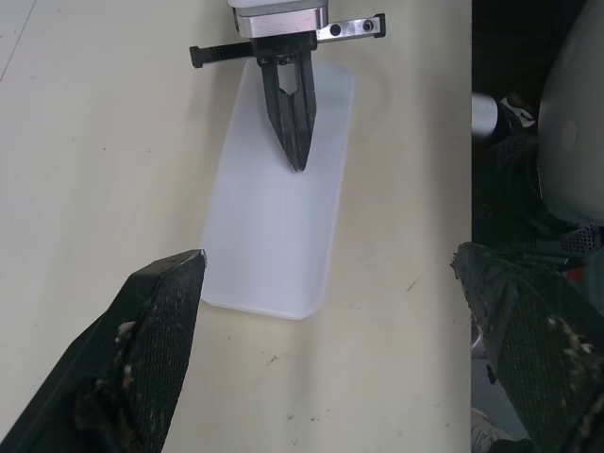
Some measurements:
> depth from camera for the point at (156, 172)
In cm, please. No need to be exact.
29
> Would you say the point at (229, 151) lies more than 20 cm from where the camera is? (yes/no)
yes
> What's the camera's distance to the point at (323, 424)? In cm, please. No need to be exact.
25
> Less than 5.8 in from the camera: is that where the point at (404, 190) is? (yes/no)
no
